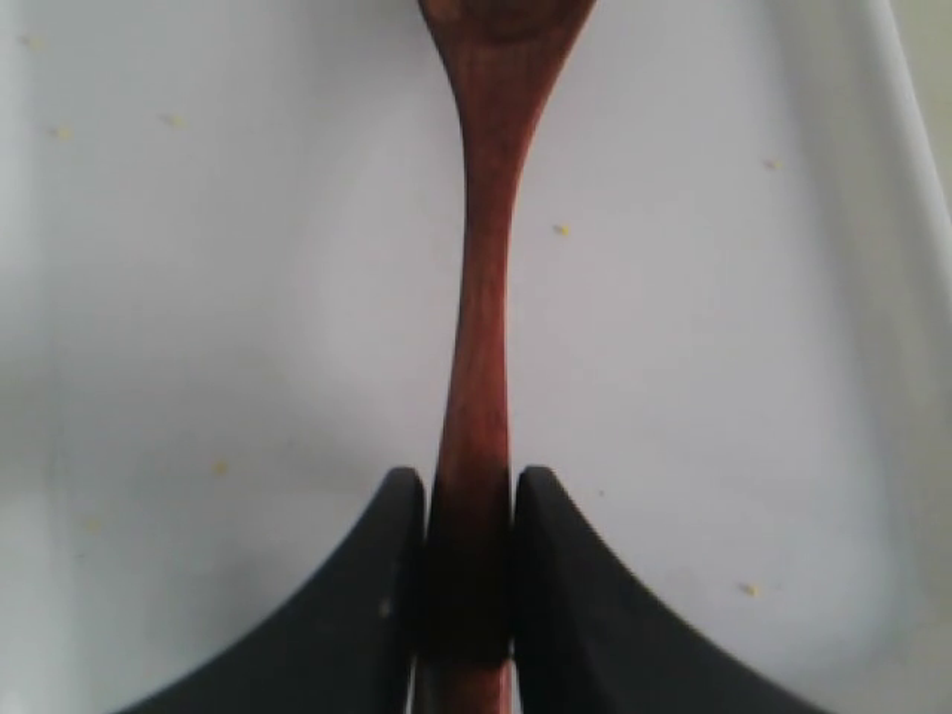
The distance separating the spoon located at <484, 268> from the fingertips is 42 mm.
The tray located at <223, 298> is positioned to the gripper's left.
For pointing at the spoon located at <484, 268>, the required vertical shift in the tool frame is up.
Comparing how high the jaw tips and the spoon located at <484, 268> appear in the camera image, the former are lower.
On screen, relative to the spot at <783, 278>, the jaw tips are lower.
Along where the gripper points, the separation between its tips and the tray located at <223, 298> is 38 mm.
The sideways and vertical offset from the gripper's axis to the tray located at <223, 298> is 49 mm to the left and 26 mm up.
